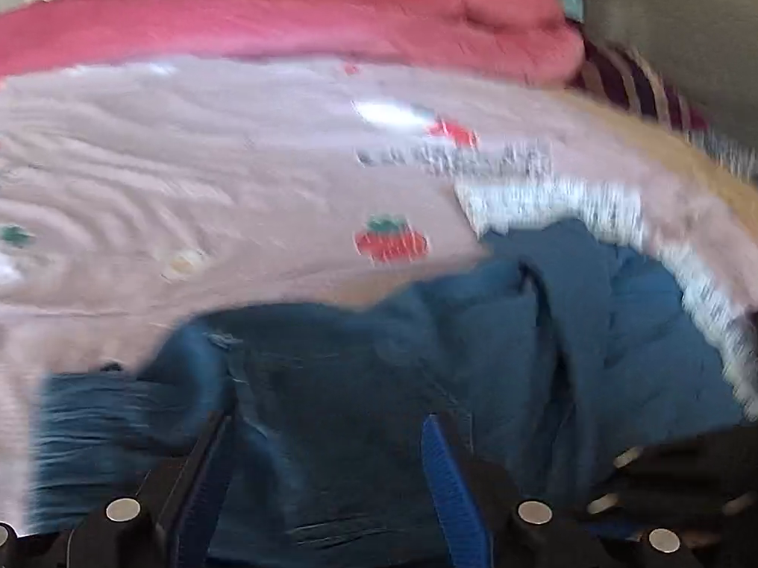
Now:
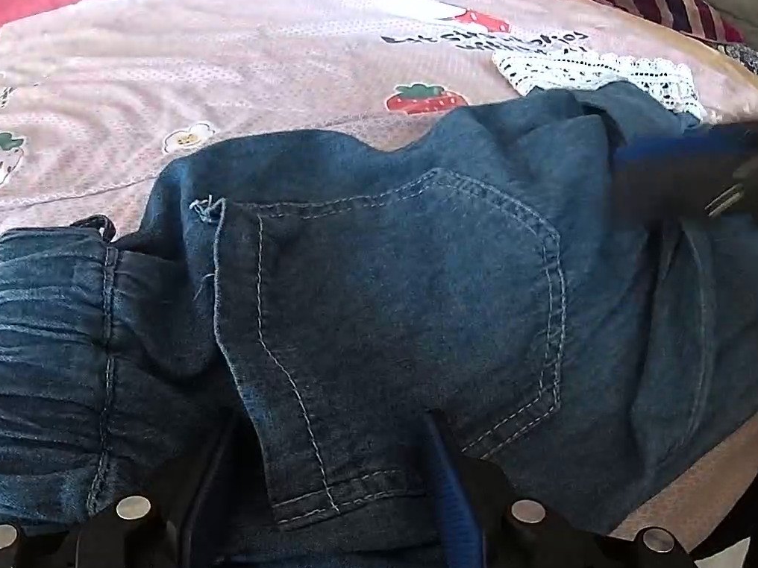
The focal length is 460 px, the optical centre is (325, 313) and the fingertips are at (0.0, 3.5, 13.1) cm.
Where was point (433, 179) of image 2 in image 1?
[390, 348]
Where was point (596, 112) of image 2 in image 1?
[531, 277]
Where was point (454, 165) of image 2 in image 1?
[405, 340]
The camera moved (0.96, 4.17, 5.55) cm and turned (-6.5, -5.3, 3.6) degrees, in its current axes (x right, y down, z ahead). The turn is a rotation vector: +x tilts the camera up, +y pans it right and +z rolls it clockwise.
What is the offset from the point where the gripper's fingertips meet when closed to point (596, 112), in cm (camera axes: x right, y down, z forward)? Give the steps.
Same point in image 1: (531, 277)
Lens distortion: too large to triangulate
Estimated depth ~ 17.7 cm
Right of the camera ~ 13.0 cm
Down from the camera ~ -9.6 cm
From the fingertips = (right, down, depth) - fingertips = (13.0, -9.6, 17.7) - (0.0, 3.5, 13.1) = (13.0, -13.1, 4.6) cm
If I closed now, would that point be between the fingertips? no
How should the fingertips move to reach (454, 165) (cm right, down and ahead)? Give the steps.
Same point in image 1: (405, 340)
Lens distortion: too large to triangulate
Estimated depth ~ 15.1 cm
Right of the camera ~ 4.5 cm
Down from the camera ~ -5.2 cm
From the fingertips = (right, down, depth) - fingertips = (4.5, -5.2, 15.1) - (0.0, 3.5, 13.1) = (4.5, -8.7, 2.0) cm
If I closed now, would that point be between the fingertips? no
